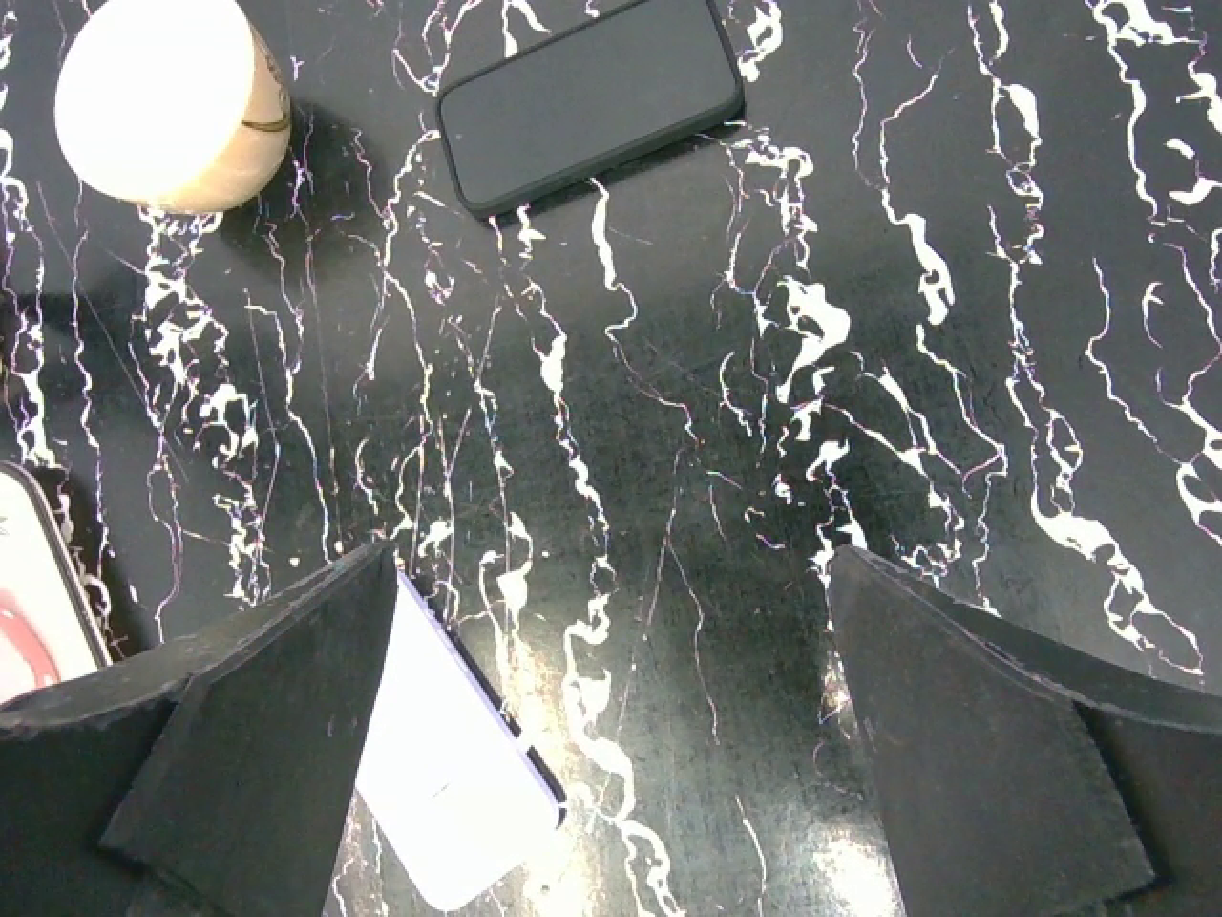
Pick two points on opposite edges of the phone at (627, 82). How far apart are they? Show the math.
Real size ≈ 14.9 cm
Edges: (448, 156), (727, 42)
Size in the image = √((727 − 448)² + (156 − 42)²) = 301 px
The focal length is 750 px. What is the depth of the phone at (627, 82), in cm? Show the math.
Depth = focal length × real size / size in the image = 750 × 14.9 / 301 = 37.1 cm
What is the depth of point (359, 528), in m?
0.38
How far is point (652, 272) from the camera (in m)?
0.36
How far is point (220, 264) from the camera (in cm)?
42.1
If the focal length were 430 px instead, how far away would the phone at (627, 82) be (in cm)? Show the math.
Depth = focal length × real size / size in the image = 430 × 14.9 / 301 = 21.3 cm
